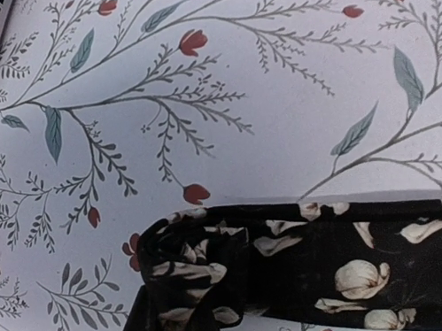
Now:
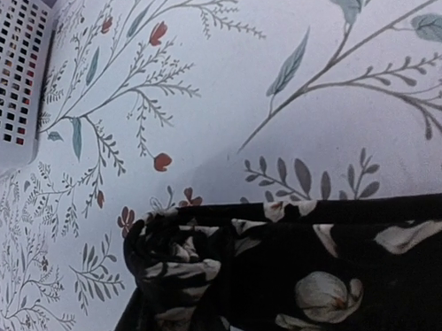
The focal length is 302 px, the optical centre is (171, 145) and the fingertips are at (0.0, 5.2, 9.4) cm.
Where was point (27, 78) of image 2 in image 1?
out of view
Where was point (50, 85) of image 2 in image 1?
[7, 55]
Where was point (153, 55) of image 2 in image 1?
[185, 66]
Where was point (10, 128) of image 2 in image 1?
out of view
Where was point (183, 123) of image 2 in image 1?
[228, 157]
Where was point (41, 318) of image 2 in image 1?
out of view
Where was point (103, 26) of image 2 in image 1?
[101, 5]
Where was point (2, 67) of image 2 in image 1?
out of view
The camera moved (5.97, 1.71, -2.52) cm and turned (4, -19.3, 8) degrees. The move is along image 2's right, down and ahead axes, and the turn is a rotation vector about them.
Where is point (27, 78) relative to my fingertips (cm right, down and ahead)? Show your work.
In image 1: out of view, so can't triangulate
Depth by eye ~ 27.8 cm
Right of the camera ~ -14.5 cm
Down from the camera ~ -6.8 cm
Offset = (right, down, depth) - fingertips = (-14.5, -6.8, 27.8) - (0.0, 5.2, 9.4) = (-14.5, -12.0, 18.4) cm
Is that point where the fingertips would close? no
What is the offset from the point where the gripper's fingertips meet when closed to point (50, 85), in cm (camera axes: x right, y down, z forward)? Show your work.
In image 1: (7, 55)
Lens distortion: too large to triangulate
Depth by eye ~ 29.0 cm
Right of the camera ~ -12.4 cm
Down from the camera ~ -6.2 cm
Offset = (right, down, depth) - fingertips = (-12.4, -6.2, 29.0) - (0.0, 5.2, 9.4) = (-12.4, -11.4, 19.6) cm
Is that point where the fingertips would close? no
